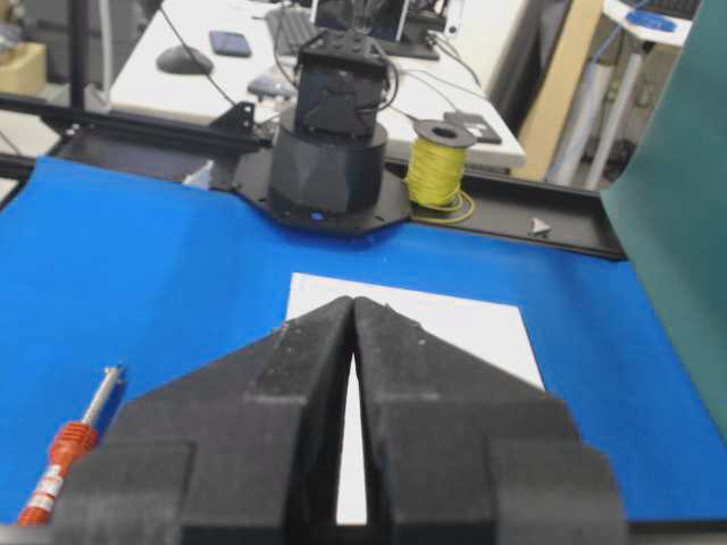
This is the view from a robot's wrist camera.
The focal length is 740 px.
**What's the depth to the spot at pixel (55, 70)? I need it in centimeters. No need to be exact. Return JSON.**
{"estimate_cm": 309}

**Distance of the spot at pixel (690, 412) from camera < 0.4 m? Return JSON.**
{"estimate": false}

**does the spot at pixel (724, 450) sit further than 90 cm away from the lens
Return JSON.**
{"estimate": false}

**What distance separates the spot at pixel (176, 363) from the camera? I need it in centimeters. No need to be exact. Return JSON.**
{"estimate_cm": 56}

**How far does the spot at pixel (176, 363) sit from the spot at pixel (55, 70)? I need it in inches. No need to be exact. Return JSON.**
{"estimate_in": 115}

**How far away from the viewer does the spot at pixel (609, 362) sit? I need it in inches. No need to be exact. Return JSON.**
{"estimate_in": 26}

